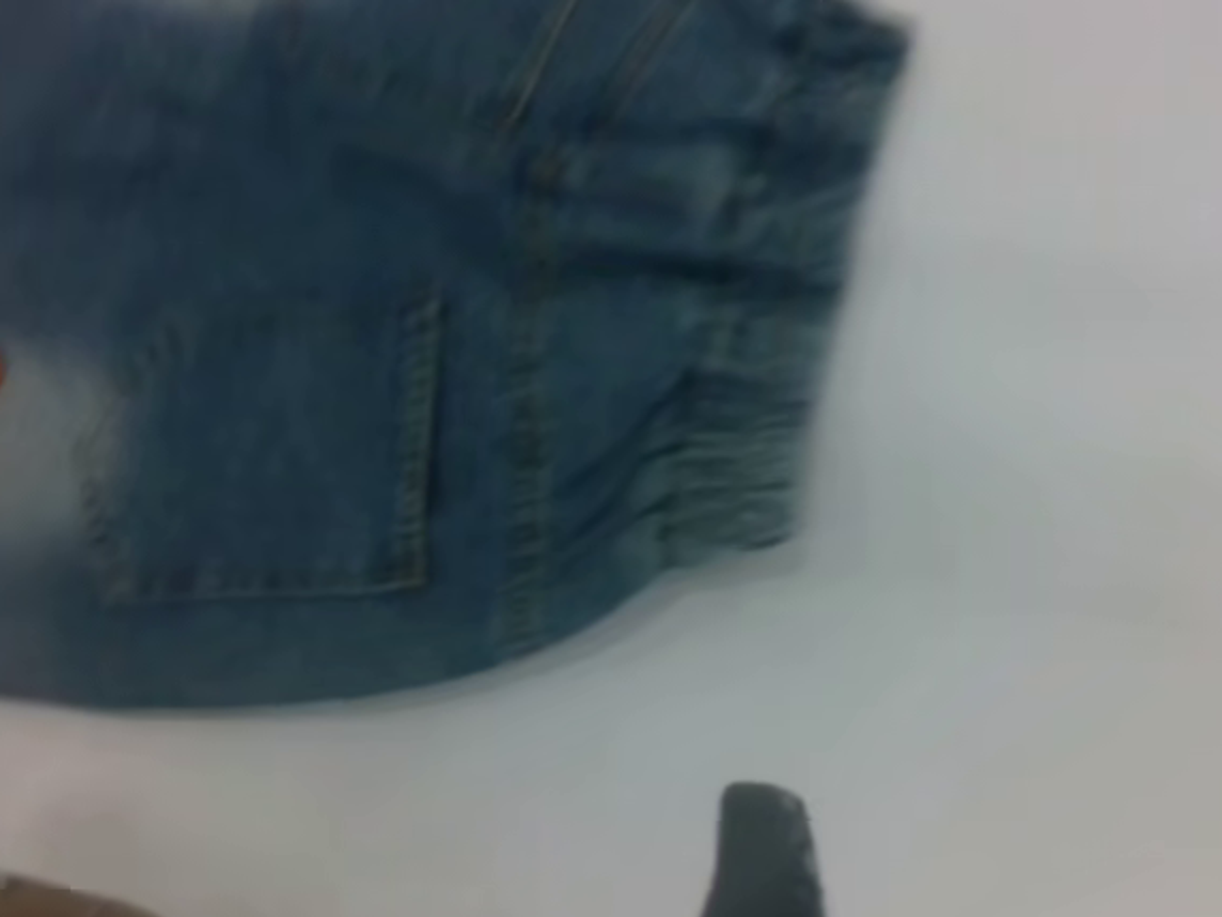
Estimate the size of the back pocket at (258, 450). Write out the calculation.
Real size ≈ 13.1 cm
Edges: (79, 458), (431, 444)
Size in the image = √((431 − 79)² + (458 − 444)²) = 352 px
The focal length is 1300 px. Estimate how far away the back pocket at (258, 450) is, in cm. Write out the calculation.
Depth = focal length × real size / size in the image = 1300 × 13.1 / 352 = 48.4 cm
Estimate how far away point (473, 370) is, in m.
0.452
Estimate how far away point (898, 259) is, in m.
0.442
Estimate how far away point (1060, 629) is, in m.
0.385
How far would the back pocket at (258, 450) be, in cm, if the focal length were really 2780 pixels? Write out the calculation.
Depth = focal length × real size / size in the image = 2780 × 13.1 / 352 = 103.5 cm
